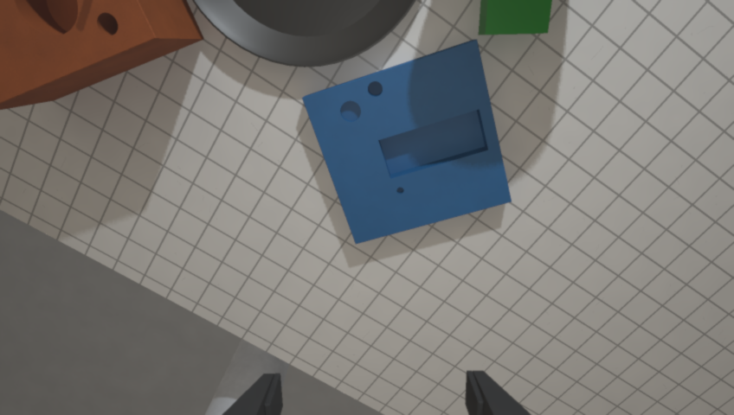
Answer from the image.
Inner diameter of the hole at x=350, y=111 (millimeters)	17
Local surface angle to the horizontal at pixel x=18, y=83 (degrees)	0
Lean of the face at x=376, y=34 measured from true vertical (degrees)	56
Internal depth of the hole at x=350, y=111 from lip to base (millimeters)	5
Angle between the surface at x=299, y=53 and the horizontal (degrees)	32
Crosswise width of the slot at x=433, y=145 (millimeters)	35
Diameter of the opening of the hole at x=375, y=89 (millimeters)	12
